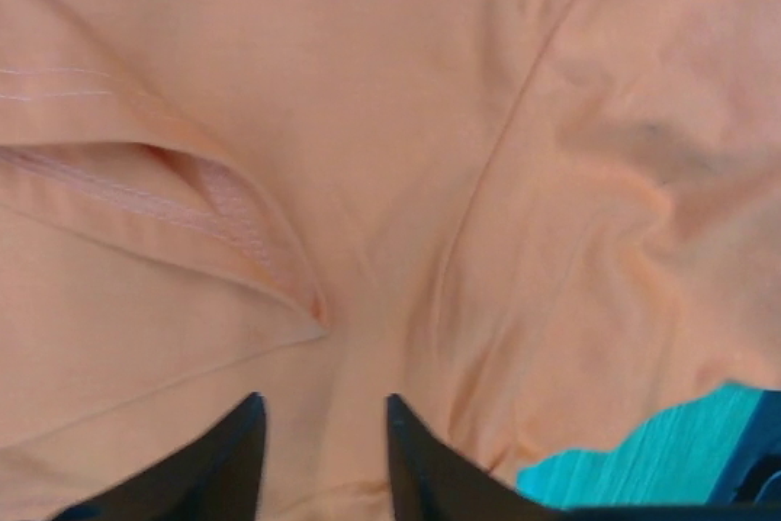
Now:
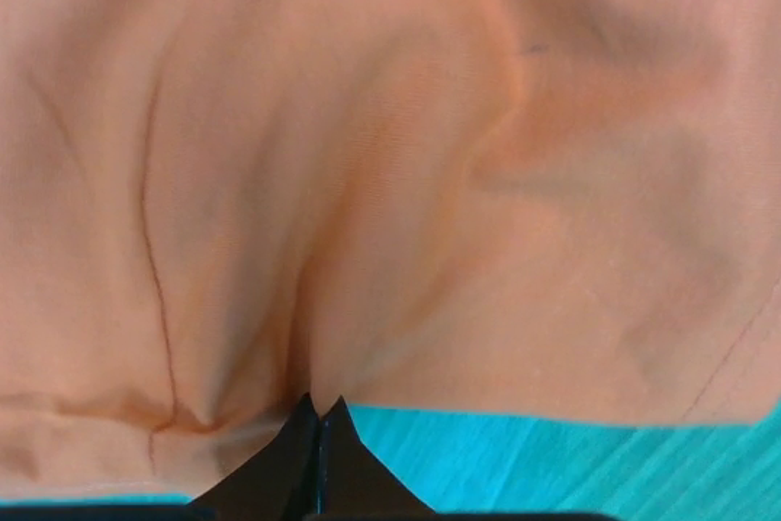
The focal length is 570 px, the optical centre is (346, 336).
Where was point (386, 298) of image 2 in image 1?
[304, 373]
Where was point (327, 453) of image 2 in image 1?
on the gripper
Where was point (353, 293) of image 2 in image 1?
[282, 374]
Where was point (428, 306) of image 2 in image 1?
[334, 373]
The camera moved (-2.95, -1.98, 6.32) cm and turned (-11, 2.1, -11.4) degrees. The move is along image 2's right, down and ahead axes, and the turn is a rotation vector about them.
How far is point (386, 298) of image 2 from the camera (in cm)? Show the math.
Match in image 1: (304, 373)
Lens distortion: small
Without the rotation = (304, 373) rotated by (11, -2.1, 11.4) degrees = (287, 252)
Parallax in x = 287 - 386 = -99 px
Pixels from centre = 287 - 346 = -59 px
Depth = (focal length * move right - pixels from centre * move ahead) / parallax = (570 * (-2.95) - (-59) * 6.32) / (-99) = (-1681.5 - (-372.88)) / (-99) = -1308.62 / (-99) = 13.2 cm
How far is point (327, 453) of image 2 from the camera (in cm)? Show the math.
Match in image 1: it moves with the camera, so can't triangulate
Estimated depth ≈ 10.1 cm
